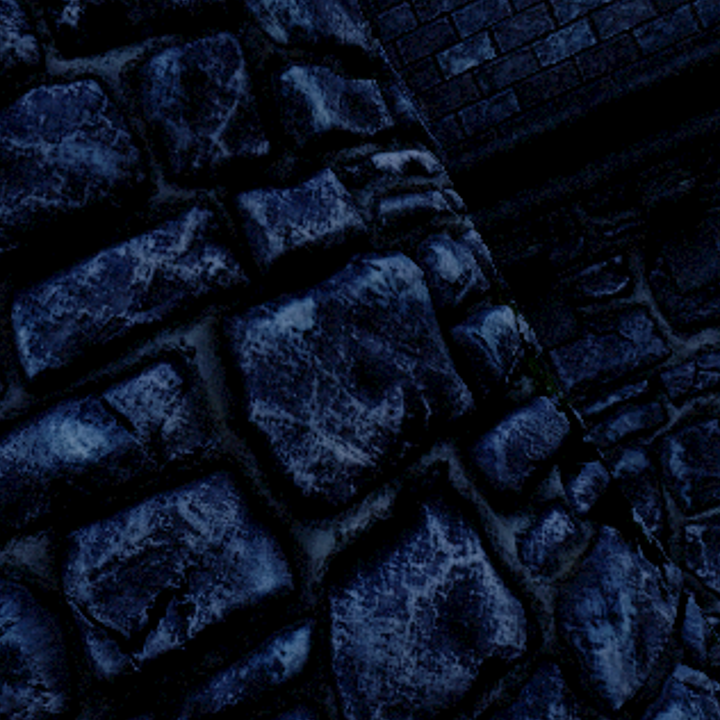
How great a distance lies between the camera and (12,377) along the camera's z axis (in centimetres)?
224

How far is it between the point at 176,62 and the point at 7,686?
70.4 inches

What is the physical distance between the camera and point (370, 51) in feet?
9.19

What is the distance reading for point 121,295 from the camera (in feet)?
7.17

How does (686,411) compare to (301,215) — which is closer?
(301,215)

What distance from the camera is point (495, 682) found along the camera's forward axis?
221 centimetres

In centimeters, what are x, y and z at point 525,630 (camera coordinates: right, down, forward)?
(51, 80, 225)

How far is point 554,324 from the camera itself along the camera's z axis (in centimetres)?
467

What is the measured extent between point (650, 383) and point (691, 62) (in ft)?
6.81

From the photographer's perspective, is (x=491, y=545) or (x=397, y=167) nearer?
(x=491, y=545)

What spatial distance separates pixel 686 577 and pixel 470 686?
11.2 ft

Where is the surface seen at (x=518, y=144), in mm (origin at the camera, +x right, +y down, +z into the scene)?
(964, -1309, 4201)

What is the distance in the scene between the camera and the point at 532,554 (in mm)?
2386

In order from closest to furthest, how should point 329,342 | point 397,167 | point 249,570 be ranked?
point 249,570
point 329,342
point 397,167

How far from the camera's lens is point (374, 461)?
7.27 ft

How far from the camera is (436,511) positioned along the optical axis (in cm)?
227

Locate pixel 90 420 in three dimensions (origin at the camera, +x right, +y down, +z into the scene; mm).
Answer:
(-730, 151, 2145)

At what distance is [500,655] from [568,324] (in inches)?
111

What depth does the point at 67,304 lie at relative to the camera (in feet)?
7.16

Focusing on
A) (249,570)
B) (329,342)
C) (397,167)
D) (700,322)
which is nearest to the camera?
(249,570)

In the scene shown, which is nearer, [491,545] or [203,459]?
[203,459]

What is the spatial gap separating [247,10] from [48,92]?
26.3 inches

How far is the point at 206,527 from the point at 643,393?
3570mm
